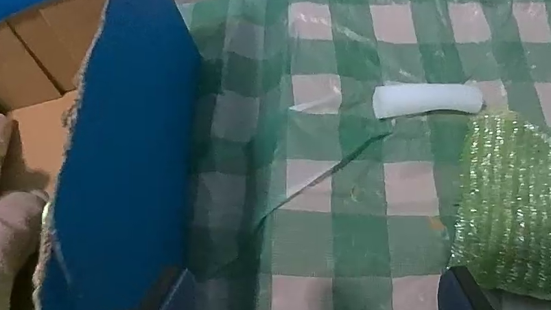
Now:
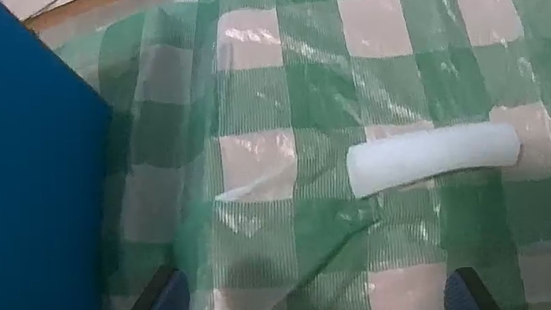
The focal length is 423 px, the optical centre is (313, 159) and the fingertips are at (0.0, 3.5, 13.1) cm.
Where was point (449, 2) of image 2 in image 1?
[444, 14]
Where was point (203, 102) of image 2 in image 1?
[276, 57]
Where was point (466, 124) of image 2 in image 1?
[448, 84]
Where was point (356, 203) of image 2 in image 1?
[377, 122]
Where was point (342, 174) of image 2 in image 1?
[369, 106]
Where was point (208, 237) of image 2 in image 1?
[283, 129]
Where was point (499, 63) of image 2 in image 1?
[473, 55]
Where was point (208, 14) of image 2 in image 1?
[277, 4]
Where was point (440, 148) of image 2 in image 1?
[431, 94]
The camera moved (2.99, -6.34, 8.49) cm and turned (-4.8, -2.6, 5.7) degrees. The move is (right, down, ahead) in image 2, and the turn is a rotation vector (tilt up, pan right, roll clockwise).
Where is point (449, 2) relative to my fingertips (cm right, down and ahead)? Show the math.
Match in image 1: (444, 14)
Lens distortion: too large to triangulate
Estimated depth ≈ 18.9 cm
Right of the camera ≈ 6.7 cm
Down from the camera ≈ -7.7 cm
From the fingertips = (right, down, depth) - fingertips = (6.7, -7.7, 18.9) - (0.0, 3.5, 13.1) = (6.7, -11.2, 5.8) cm
Between the fingers? no
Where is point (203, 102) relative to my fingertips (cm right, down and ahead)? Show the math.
Match in image 1: (276, 57)
Lens distortion: small
Without the rotation = (276, 57) rotated by (4.8, 2.6, -5.7) degrees = (283, 22)
Disparity in x = 283 - 203 = 80 px
Pixels from centre = 283 - 313 = -30 px
Depth = (focal length * move right - pixels from centre * move ahead) / disparity = (423 * 2.99 - (-30) * 8.49) / 80 = (1264.77 - (-254.7)) / 80 = 1519.47 / 80 = 19.0 cm
Right of the camera ≈ -5.1 cm
Down from the camera ≈ -2.6 cm
From the fingertips = (right, down, depth) - fingertips = (-5.1, -2.6, 19.0) - (0.0, 3.5, 13.1) = (-5.1, -6.1, 5.9) cm
Between the fingers? no
